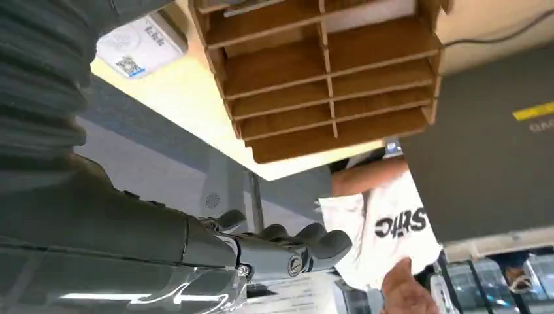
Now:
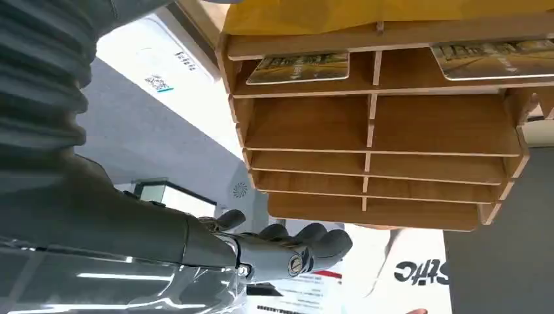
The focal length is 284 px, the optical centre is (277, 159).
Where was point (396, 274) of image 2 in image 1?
[376, 232]
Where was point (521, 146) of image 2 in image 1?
[437, 43]
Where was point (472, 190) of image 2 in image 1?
[414, 95]
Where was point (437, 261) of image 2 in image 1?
[408, 212]
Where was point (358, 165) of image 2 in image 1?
[323, 93]
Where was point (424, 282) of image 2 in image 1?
[401, 233]
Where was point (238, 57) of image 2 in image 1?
[206, 9]
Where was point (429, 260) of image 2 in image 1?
[402, 212]
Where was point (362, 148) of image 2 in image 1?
[323, 73]
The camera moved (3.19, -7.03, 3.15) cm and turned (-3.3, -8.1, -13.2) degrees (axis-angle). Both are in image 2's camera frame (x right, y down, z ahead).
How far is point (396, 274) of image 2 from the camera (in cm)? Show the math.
Same point in image 1: (376, 232)
Lens distortion: small
Corrected for the turn = (376, 232) rotated by (3.3, 8.1, 13.2) degrees = (403, 245)
Disparity in y = 245 - 274 = -29 px
Pixels from centre = 245 - 159 = 86 px
Depth = (focal length · move down - pixels from centre · move ahead) / disparity = (284 · (-7.03) - 86 · 3.15) / (-29) = (-1996.52 - 270.9) / (-29) = -2267.42 / (-29) = 78.2 cm
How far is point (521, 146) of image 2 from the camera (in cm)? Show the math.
Same point in image 1: (437, 43)
Lens distortion: small
Corrected for the turn = (437, 43) rotated by (3.3, 8.1, 13.2) degrees = (528, 60)
Disparity in y = 60 - 146 = -86 px
Pixels from centre = 60 - 159 = -99 px
Depth = (focal length · move down - pixels from centre · move ahead) / disparity = (284 · (-7.03) - (-99) · 3.15) / (-86) = (-1996.52 - (-311.85)) / (-86) = -1684.67 / (-86) = 19.6 cm
